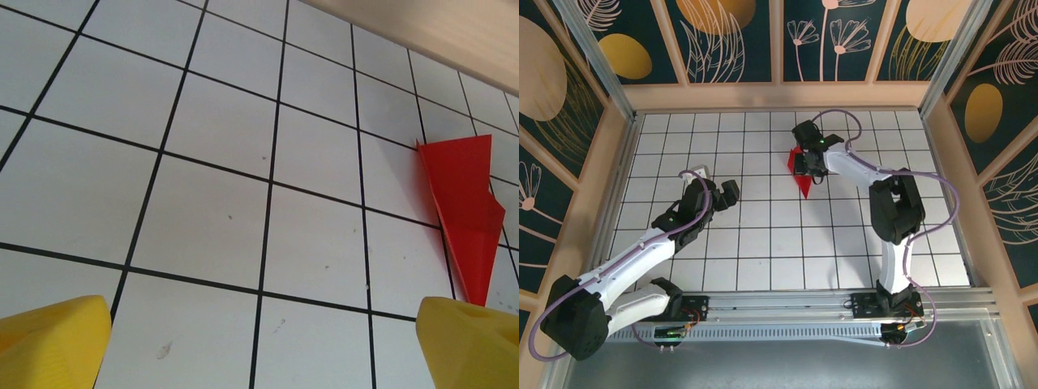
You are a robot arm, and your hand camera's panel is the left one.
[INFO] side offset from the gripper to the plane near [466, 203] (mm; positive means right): 223
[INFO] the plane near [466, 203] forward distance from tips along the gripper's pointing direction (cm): 23.8
